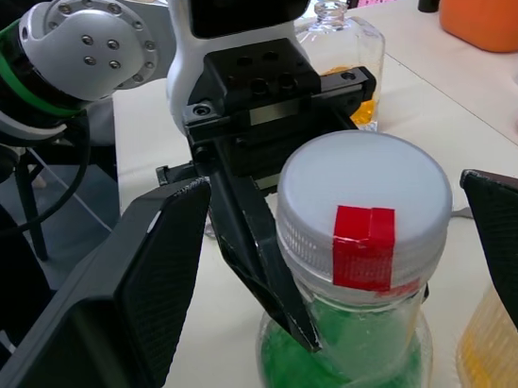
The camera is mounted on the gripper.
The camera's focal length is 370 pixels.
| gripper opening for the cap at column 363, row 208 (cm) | 3 |
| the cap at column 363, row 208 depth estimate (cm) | 8 |
